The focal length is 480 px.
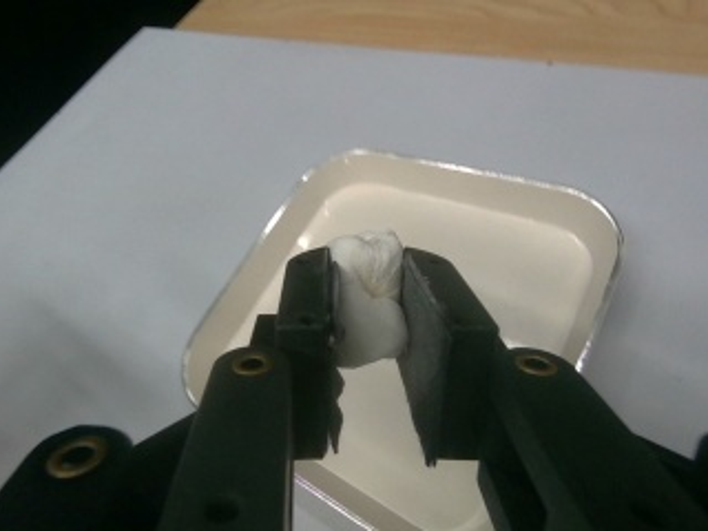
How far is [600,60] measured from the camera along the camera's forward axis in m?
0.290

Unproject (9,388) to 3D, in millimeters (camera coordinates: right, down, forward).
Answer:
(-197, 71, 260)

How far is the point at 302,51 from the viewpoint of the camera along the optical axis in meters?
0.357

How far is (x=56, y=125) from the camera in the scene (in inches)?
16.57

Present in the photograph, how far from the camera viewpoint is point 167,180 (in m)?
0.322

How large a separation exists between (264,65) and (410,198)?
19.4cm

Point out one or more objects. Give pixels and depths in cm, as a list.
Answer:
- marshmallow (366,299): 10.3 cm

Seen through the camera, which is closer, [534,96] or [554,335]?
[554,335]

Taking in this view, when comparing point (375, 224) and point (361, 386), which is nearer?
point (361, 386)

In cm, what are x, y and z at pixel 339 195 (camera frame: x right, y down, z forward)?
(-0.8, -3.8, 26.2)

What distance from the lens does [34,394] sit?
0.826 ft

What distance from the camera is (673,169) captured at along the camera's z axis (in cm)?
21.4

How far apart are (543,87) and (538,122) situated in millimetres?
27

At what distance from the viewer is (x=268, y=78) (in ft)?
1.156

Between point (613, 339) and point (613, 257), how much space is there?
0.030 meters

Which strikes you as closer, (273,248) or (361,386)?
(361,386)

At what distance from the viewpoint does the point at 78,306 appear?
0.918 ft

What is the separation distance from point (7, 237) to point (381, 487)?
337mm
